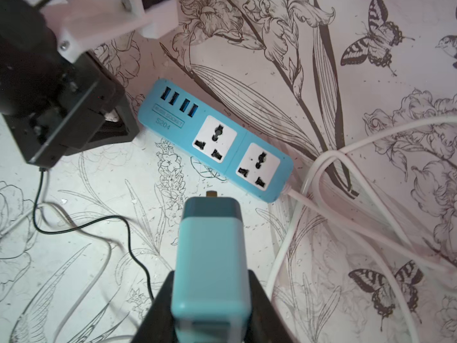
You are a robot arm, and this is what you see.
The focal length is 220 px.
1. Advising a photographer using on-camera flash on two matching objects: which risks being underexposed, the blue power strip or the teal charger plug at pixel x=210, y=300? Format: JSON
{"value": "the blue power strip"}
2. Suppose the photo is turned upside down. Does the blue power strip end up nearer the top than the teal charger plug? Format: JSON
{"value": "no"}
